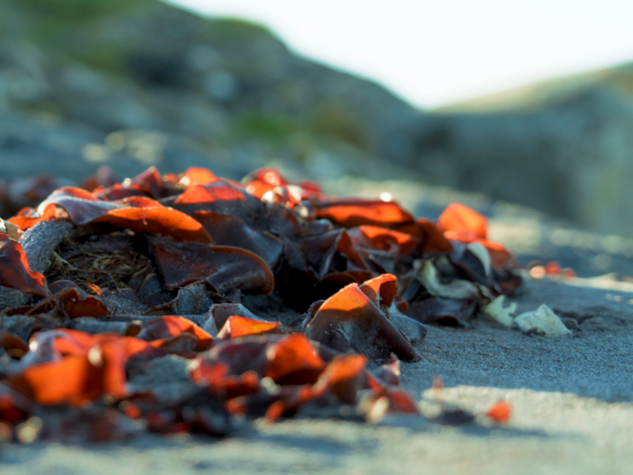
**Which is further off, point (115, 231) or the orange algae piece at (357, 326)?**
I'd go with point (115, 231).

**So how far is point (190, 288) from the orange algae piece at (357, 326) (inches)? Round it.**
I get 5 inches.

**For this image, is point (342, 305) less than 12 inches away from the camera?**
No

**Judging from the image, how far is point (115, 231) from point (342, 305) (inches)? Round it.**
They're about 9 inches apart.

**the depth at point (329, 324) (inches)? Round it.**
Looks like 21 inches.

